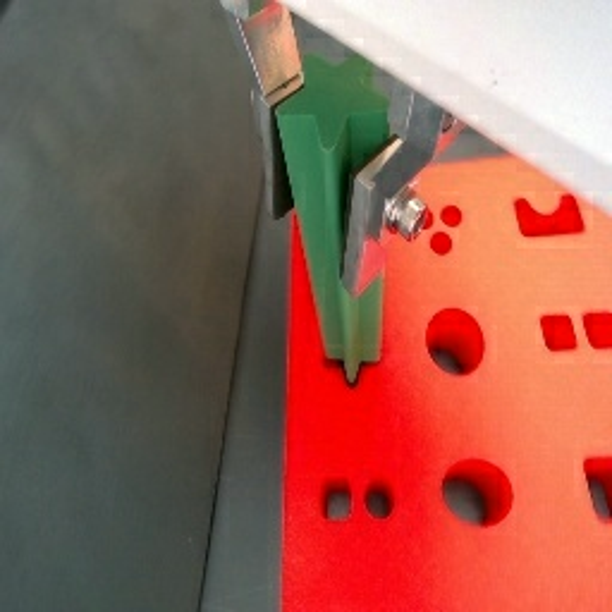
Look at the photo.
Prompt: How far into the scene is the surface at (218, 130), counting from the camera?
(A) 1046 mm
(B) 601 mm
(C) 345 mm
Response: C

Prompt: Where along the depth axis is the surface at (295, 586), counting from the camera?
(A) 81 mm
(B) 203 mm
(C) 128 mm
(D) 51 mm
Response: B

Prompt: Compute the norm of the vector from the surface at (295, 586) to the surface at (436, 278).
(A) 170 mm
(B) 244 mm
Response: A

